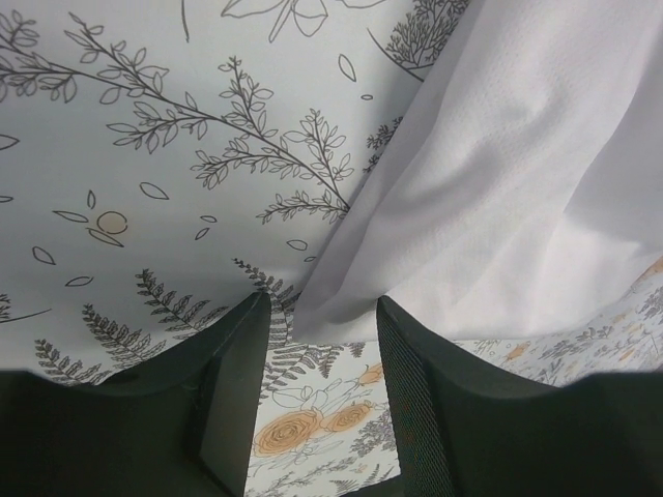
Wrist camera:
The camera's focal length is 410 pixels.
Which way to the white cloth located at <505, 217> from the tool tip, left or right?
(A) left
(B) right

(B)

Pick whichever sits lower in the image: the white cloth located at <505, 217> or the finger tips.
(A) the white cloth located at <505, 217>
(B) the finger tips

(B)

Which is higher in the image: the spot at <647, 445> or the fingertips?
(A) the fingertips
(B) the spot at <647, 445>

(A)

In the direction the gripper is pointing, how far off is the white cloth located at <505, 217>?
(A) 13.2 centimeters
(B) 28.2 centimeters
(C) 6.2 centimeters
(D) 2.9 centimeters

(D)

